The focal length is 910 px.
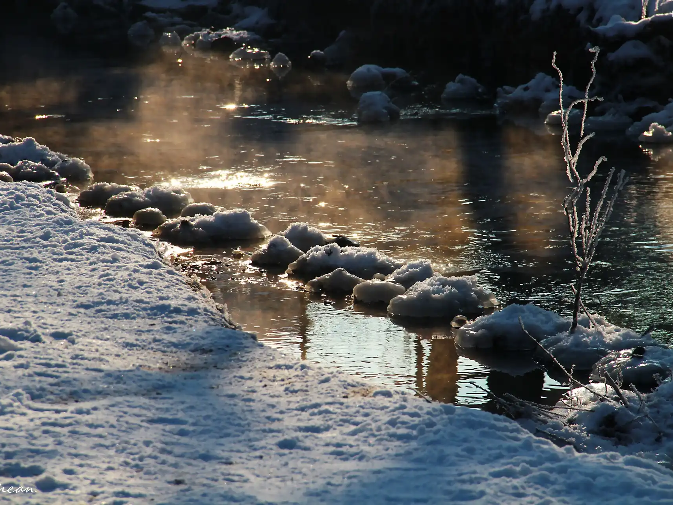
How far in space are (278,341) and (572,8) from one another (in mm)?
21988

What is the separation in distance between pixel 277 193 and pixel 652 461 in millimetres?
10392

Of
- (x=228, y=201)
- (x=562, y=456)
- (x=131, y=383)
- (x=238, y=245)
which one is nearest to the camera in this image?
(x=562, y=456)

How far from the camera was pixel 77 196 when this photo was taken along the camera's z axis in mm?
14865

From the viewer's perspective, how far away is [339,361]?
26.1 feet

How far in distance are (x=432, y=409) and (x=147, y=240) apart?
4623 mm

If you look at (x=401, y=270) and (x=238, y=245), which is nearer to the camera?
(x=401, y=270)

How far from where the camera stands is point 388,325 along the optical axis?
357 inches

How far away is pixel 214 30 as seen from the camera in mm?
49435

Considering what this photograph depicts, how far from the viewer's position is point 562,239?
12.2 m

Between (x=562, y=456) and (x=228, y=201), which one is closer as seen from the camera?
(x=562, y=456)

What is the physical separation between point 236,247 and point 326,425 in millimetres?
6701

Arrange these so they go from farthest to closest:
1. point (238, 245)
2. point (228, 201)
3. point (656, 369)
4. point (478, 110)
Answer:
point (478, 110) > point (228, 201) > point (238, 245) > point (656, 369)

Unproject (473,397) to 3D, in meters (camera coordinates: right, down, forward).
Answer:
(1.12, 1.18, 7.36)

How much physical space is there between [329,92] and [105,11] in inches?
1267

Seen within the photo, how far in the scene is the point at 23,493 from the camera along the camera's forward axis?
177 inches

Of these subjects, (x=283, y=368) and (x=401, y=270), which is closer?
(x=283, y=368)

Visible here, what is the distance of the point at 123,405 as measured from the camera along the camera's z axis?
18.4 feet

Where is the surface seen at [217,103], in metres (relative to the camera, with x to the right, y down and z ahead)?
(-3.35, -4.19, 25.72)

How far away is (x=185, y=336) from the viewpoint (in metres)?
7.00

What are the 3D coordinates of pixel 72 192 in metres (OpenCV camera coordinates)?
(-4.41, -1.00, 15.25)

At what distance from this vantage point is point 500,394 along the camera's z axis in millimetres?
7478

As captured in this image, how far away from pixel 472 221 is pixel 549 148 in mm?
6684
